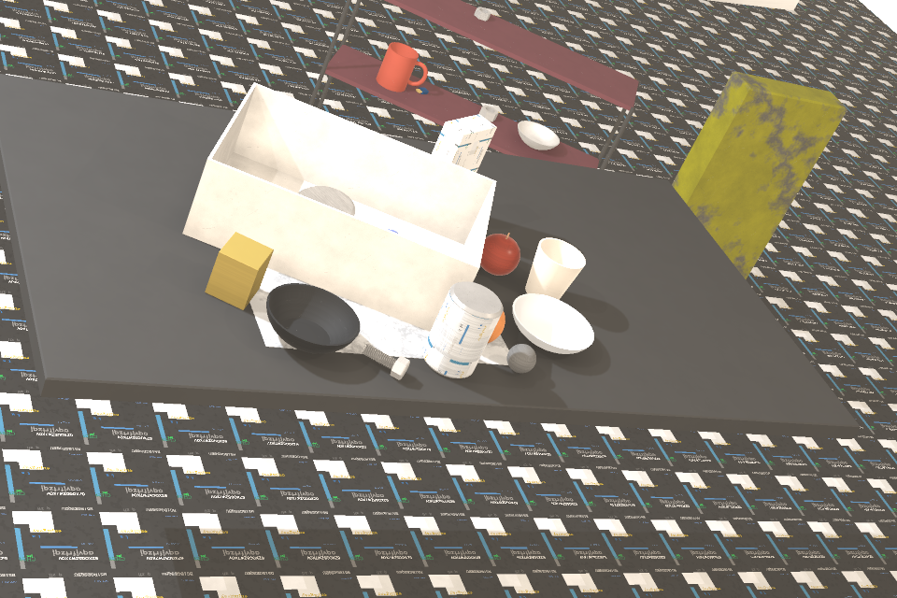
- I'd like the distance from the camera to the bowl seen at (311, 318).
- Looks like 1.83 metres.
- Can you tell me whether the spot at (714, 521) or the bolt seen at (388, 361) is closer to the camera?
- The bolt seen at (388, 361), it seems.
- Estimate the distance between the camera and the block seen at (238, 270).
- The depth is 1.77 metres.
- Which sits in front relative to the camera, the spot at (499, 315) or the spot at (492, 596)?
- The spot at (499, 315).
